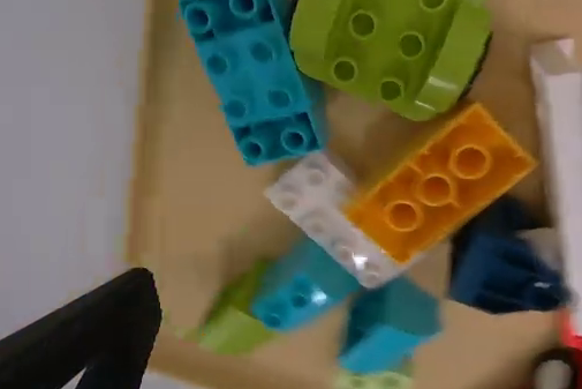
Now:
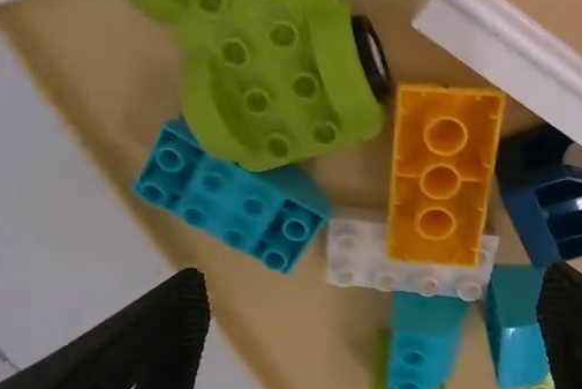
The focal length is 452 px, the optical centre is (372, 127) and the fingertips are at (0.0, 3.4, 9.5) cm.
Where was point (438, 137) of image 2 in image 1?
[463, 158]
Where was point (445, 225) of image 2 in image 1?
[405, 221]
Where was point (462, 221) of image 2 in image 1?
[420, 227]
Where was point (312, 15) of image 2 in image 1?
[467, 0]
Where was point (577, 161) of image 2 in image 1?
[536, 244]
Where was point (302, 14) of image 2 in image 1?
out of view
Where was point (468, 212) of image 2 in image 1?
[430, 225]
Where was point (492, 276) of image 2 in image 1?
[394, 280]
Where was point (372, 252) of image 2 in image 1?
[324, 198]
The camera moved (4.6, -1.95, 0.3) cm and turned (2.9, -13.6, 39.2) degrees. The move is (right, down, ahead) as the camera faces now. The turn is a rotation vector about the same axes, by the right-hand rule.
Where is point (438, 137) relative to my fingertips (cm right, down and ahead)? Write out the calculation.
Same point in image 1: (463, 158)
Lens distortion: small
Without the rotation = (463, 158) rotated by (-2.9, 13.6, -39.2) degrees = (581, 75)
Shift in x = 581 - 438 = 143 px
Pixels from centre = 581 - 372 = 209 px
Depth = (focal length * move right - pixels from centre * move ahead) / shift = (452 * 4.6 - 209 * 0.3) / 143 = (2079.2 - 62.7) / 143 = 2016.5 / 143 = 14.1 cm
Right of the camera = (x - centre x) * depth / focal length = (438 - 372) * 14.1 / 452 = 2.1 cm
Down from the camera = (y - centre y) * depth / focal length = (137 - 127) * 14.1 / 452 = 0.3 cm
From the fingertips = (right, down, depth) - fingertips = (2.1, 0.3, 14.1) - (0.0, 3.4, 9.5) = (2.1, -3.1, 4.6) cm
Between the fingers? no
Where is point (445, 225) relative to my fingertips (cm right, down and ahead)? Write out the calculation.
Same point in image 1: (405, 221)
Lens distortion: small
Without the rotation = (405, 221) rotated by (-2.9, 13.6, -39.2) degrees = (574, 168)
Shift in x = 574 - 445 = 129 px
Pixels from centre = 574 - 372 = 202 px
Depth = (focal length * move right - pixels from centre * move ahead) / shift = (452 * 4.6 - 202 * 0.3) / 129 = (2079.2 - 60.6) / 129 = 2018.6 / 129 = 15.6 cm
Right of the camera = (x - centre x) * depth / focal length = (445 - 372) * 15.6 / 452 = 2.5 cm
Down from the camera = (y - centre y) * depth / focal length = (225 - 127) * 15.6 / 452 = 3.4 cm
From the fingertips = (right, down, depth) - fingertips = (2.5, 3.4, 15.6) - (0.0, 3.4, 9.5) = (2.5, 0.0, 6.1) cm
Between the fingers? no
